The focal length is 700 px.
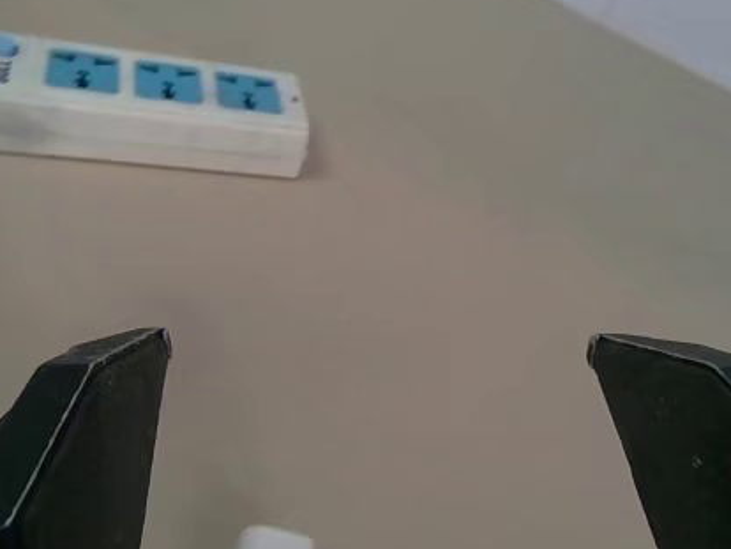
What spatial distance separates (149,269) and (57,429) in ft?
0.762

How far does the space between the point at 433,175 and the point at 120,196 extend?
17.3cm

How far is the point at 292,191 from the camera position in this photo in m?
0.352

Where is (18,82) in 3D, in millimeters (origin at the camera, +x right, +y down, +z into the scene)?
(-150, -83, 295)

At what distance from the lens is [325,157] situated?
1.241ft

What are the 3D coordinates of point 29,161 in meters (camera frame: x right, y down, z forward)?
(-0.152, -0.051, 0.308)

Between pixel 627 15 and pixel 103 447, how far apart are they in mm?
687

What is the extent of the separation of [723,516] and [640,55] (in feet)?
2.184

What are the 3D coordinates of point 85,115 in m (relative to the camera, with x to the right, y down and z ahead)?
(-0.124, -0.070, 0.303)

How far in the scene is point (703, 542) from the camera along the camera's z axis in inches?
3.08

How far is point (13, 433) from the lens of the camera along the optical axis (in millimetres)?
64

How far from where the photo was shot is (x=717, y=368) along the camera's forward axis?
0.077 meters

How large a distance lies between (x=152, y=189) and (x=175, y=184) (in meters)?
0.012

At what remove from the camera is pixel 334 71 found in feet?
1.451

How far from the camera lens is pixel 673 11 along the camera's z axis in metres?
0.640

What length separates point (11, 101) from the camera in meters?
0.290

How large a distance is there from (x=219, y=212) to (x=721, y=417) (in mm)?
275

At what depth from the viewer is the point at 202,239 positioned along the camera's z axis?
1.018ft
